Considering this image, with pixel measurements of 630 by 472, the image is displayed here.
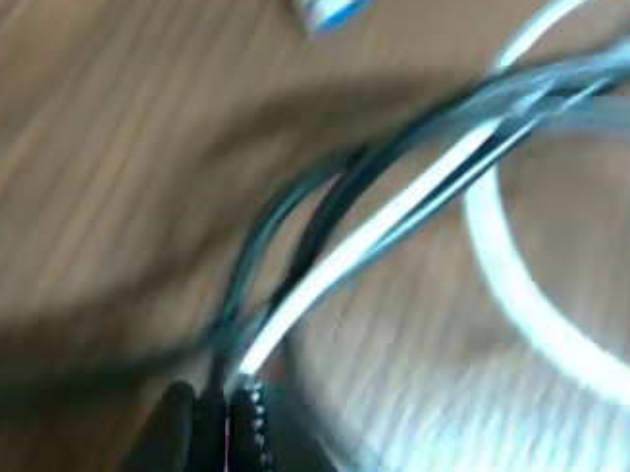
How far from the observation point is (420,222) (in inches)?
5.73

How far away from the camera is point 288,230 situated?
0.452 ft

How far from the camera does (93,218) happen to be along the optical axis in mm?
128

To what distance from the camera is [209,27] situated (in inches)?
5.76

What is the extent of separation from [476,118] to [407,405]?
68 mm

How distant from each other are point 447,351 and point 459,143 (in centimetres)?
4.8

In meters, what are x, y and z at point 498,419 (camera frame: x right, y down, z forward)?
(0.038, 0.038, 0.140)

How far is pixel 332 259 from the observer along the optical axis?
138mm

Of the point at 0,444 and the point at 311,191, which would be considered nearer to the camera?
the point at 0,444

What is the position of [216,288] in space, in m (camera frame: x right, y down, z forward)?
(-0.021, 0.011, 0.131)

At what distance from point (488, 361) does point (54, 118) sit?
0.108 m

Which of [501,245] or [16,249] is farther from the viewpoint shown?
[501,245]

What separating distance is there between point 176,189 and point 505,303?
3.04 inches

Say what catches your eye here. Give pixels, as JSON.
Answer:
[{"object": "cables", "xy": [372, 228]}]

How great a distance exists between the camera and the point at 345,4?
0.152 m

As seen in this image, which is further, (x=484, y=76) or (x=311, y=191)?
(x=484, y=76)

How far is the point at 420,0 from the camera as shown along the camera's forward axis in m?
0.164

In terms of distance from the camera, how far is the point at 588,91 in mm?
166
